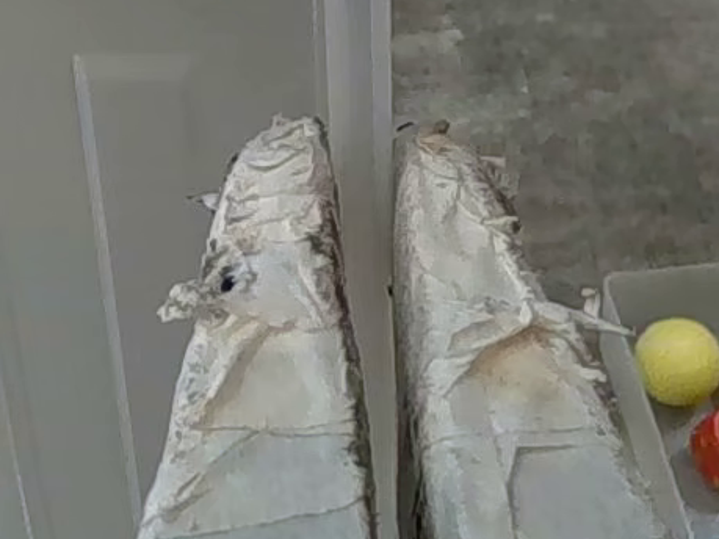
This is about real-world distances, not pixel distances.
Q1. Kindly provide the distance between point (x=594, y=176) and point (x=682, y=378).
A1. Roughly 25.6 centimeters in a straight line.

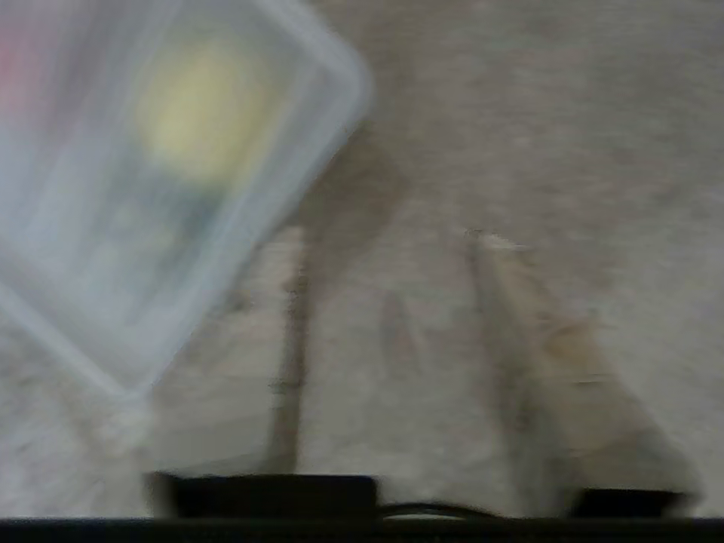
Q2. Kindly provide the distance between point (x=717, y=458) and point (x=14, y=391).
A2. Roughly 48.9 centimeters in a straight line.

